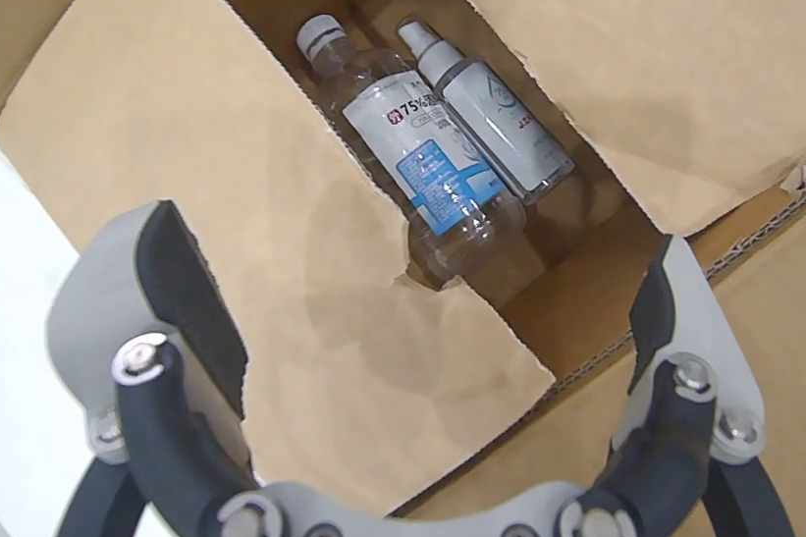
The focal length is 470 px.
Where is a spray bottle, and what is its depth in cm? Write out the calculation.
Pixel: (499, 126)
Edges: (412, 20), (553, 187)
Apparent span = sqrt((553 - 412)**2 + (187 - 20)**2) = 219 px
Physical span ~ 13.9 cm
Distance = focal length * physical span / apparent span = 470 * 13.9 / 219 = 29.8 cm
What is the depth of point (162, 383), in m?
0.076
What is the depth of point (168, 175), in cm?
17.9
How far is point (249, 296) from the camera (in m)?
0.178
